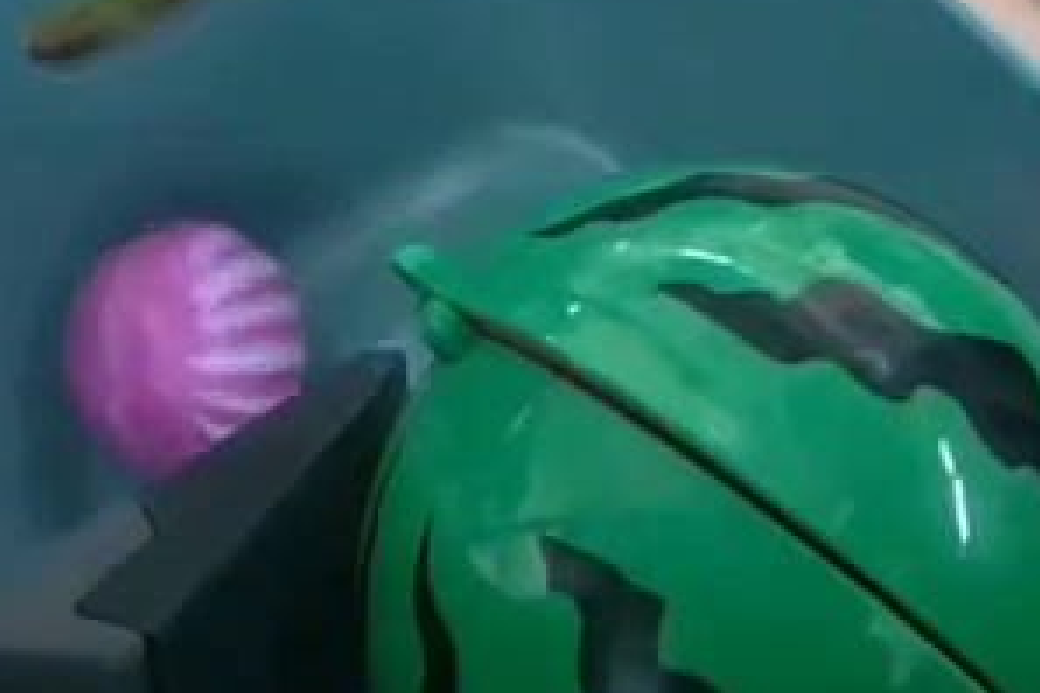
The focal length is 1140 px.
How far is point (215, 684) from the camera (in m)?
0.069
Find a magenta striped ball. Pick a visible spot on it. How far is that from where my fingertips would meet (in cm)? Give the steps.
Where the fingertips would meet: at (717, 386), depth ~ 10.9 cm
Magenta striped ball: at (187, 344), depth ~ 22.8 cm
Forward = object depth - fingertip depth = 22.8 - 10.9 = 11.9 cm
Right of the fingertips ~ -9.4 cm
Down from the fingertips ~ 1.2 cm
Straight-line distance = sqrt(forward**2 + right**2 + down**2) = sqrt(11.9**2 + (-9.4)**2 + 1.2**2) = 15.2 cm
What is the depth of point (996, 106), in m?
0.165
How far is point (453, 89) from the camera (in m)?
0.274
